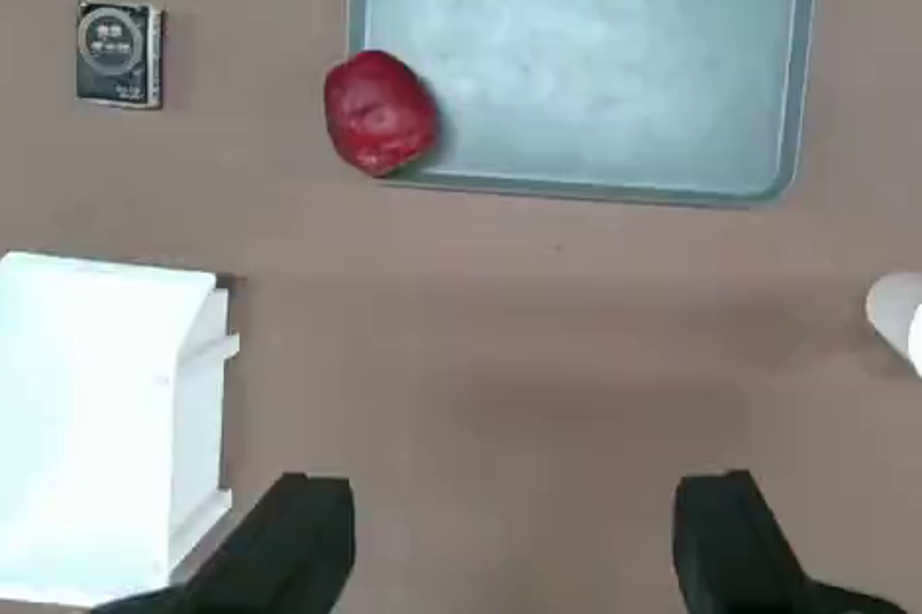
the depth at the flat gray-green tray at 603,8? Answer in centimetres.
The depth is 57.8 centimetres.
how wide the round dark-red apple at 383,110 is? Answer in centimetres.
The round dark-red apple at 383,110: about 7.6 centimetres.
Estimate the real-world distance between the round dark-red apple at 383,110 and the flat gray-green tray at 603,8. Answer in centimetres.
Around 18.6 centimetres.
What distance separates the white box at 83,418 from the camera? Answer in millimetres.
It's 566 millimetres away.
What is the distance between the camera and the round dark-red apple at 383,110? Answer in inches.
The depth is 20.6 inches.
